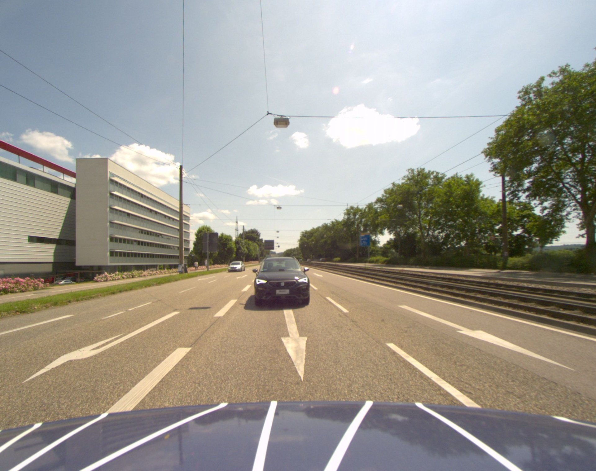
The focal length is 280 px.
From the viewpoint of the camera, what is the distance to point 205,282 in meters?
20.8

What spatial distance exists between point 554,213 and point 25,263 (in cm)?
8868

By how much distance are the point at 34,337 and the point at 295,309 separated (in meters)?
6.86

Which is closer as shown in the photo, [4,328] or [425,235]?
[4,328]

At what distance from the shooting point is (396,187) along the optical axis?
179 ft

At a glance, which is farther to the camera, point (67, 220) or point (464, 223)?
point (67, 220)

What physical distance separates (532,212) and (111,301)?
49.7m

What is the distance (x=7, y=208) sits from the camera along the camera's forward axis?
53822 mm

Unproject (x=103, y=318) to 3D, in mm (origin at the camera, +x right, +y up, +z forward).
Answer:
(-6118, -2585, 8125)

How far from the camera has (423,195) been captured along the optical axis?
162 ft

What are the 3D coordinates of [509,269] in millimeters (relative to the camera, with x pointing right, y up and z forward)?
(22336, -3854, 32062)

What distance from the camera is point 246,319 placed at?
758 centimetres

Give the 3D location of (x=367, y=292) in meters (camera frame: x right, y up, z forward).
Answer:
(3.05, -2.63, 12.86)

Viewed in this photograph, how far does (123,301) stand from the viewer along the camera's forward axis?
460 inches

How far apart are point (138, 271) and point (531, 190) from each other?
38.0m

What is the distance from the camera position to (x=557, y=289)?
13.6m

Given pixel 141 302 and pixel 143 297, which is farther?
pixel 143 297

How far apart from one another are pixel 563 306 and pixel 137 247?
273ft

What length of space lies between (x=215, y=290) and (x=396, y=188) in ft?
143

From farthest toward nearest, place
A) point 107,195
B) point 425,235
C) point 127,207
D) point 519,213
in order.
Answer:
point 127,207 > point 107,195 > point 425,235 > point 519,213

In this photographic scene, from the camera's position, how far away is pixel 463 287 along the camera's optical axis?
14.6 m

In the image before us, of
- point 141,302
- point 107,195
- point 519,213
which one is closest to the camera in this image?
point 141,302

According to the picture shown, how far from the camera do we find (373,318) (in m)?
7.59
